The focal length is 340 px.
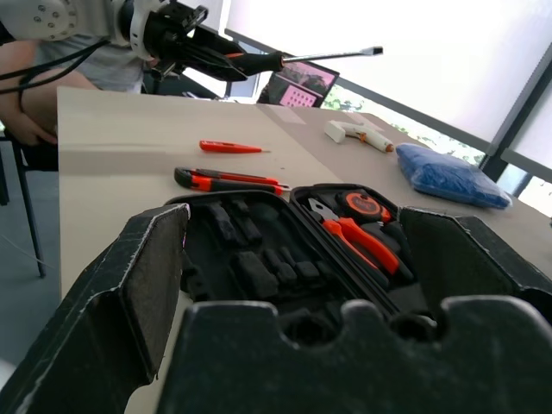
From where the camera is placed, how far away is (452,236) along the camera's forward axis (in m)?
0.075

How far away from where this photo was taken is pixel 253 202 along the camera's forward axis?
1.267 ft

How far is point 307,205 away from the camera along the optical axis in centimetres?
41.2

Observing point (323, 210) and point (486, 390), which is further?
point (323, 210)

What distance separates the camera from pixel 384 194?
537 millimetres

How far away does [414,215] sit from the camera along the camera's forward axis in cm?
9.3

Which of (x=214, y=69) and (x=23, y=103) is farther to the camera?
(x=23, y=103)

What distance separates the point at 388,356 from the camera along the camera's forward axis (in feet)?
0.142

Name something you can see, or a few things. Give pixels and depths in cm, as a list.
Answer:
- utility knife [226, 180]: 42.0 cm

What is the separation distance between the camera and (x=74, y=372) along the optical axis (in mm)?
54

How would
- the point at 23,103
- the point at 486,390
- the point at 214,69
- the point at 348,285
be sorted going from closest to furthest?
the point at 486,390 < the point at 348,285 < the point at 214,69 < the point at 23,103

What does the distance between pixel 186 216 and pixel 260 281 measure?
0.604 feet

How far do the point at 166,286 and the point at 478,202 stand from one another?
0.599 meters

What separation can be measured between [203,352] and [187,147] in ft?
1.581

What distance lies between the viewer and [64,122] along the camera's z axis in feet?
1.480

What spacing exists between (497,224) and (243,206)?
0.438 meters

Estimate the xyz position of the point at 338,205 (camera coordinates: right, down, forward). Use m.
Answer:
(0.081, 0.002, 0.418)

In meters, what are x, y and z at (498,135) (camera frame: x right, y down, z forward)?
(0.547, -0.165, 0.814)
